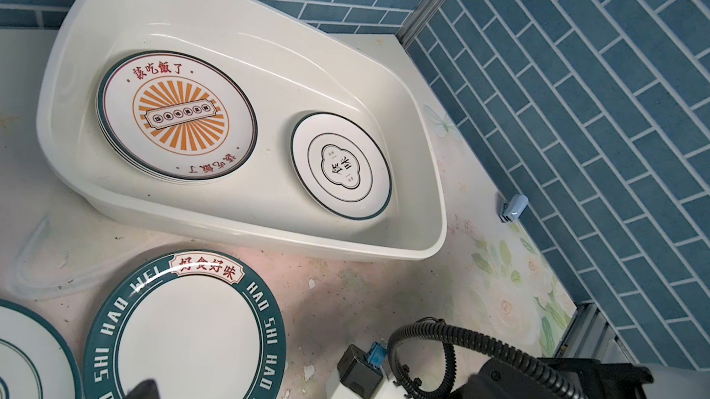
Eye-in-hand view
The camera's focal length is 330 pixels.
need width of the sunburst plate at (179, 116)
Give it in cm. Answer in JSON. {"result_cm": 17.8}
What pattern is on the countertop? Faded flowers and leaves
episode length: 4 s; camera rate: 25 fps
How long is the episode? 4 s
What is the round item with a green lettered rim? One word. Plate
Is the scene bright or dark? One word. Bright
